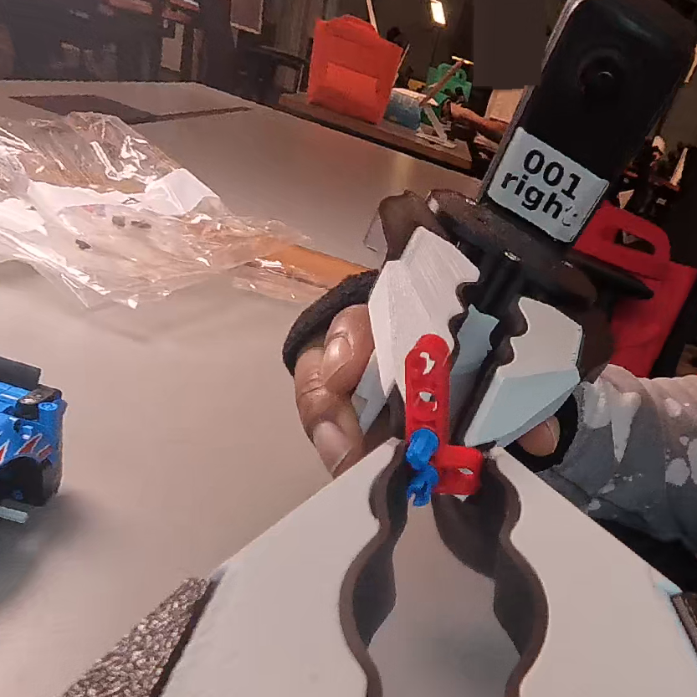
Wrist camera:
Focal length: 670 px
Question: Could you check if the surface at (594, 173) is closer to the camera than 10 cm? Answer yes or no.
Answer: No.

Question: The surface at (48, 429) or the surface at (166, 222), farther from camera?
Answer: The surface at (166, 222).

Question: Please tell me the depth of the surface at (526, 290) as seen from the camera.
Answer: 24.4 cm.

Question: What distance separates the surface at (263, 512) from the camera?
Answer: 36.5 cm.

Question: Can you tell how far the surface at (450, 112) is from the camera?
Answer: 379.4 cm.

